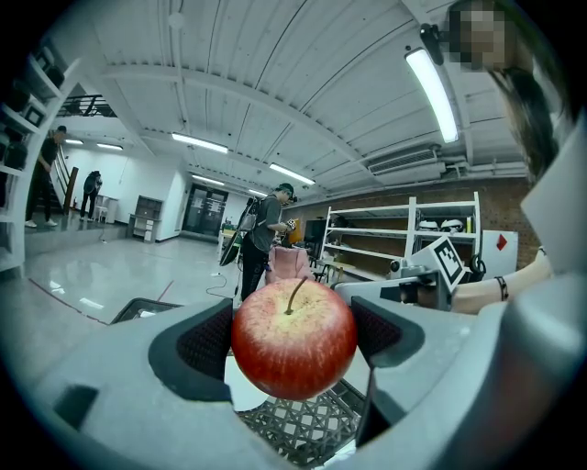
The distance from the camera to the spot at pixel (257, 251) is 1471 millimeters.
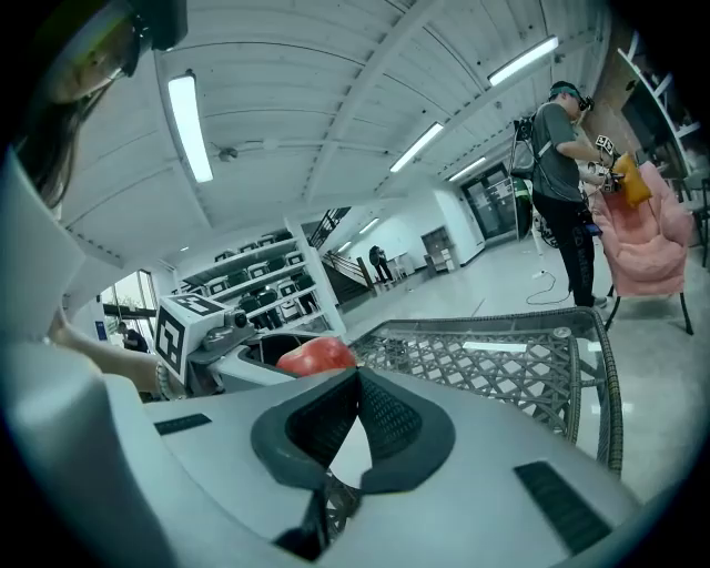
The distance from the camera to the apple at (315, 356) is 143 millimeters.
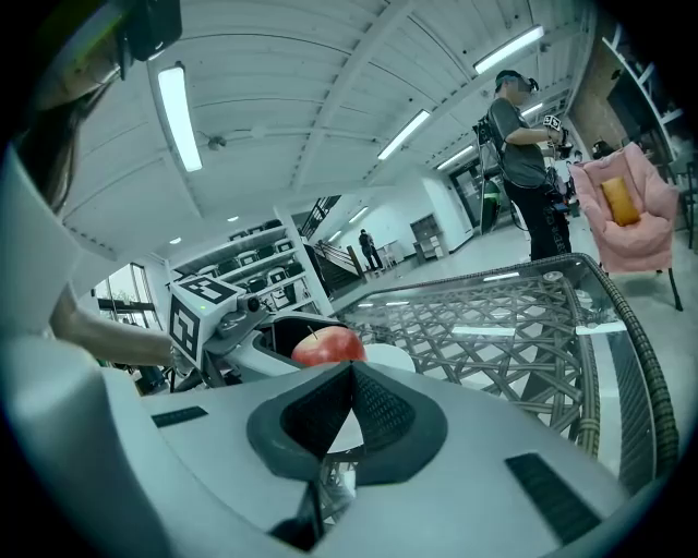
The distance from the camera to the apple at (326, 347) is 151 millimeters.
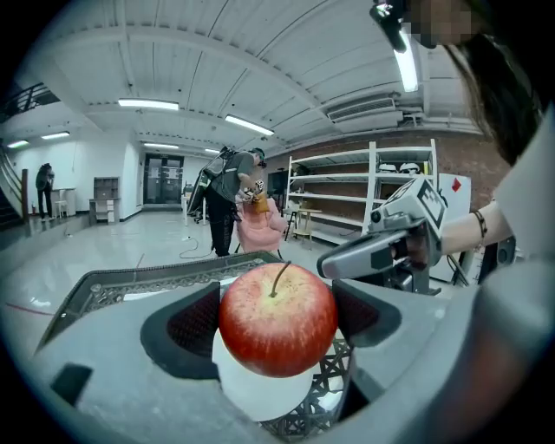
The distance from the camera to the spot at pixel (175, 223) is 3204 millimeters.
